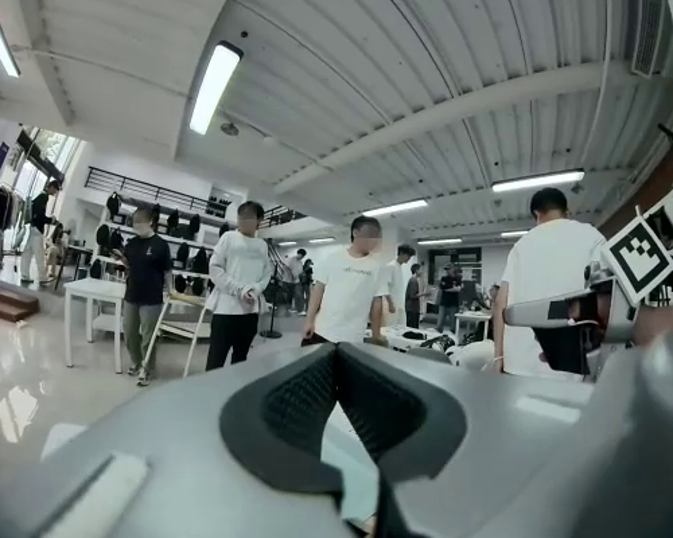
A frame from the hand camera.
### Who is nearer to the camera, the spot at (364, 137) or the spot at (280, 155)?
the spot at (364, 137)

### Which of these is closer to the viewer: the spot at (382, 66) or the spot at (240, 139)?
the spot at (382, 66)

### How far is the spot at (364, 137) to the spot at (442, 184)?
188 centimeters

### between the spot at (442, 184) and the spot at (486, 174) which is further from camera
the spot at (442, 184)

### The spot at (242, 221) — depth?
150 centimeters

